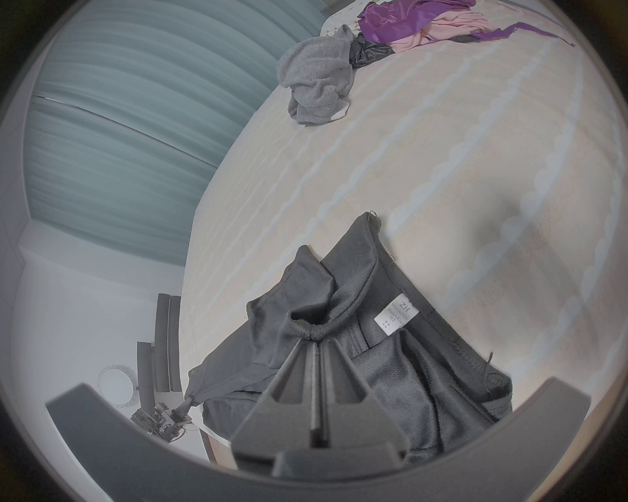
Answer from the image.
From the look of it, the surface at (261,160) is 420 millimetres from the camera.
distance from the surface at (453,336) to the surface at (218,334) is roughly 424 millimetres
When the surface at (405,125) and the surface at (453,336) are compared by camera distance, the farther is the surface at (405,125).
The real-world distance between the surface at (261,160) and the surface at (374,196) is approximately 379 millimetres.
The camera is separated from the surface at (374,196) by 164 millimetres.
The segment joining the surface at (405,125) and the surface at (445,289) has a length of 180 millimetres.
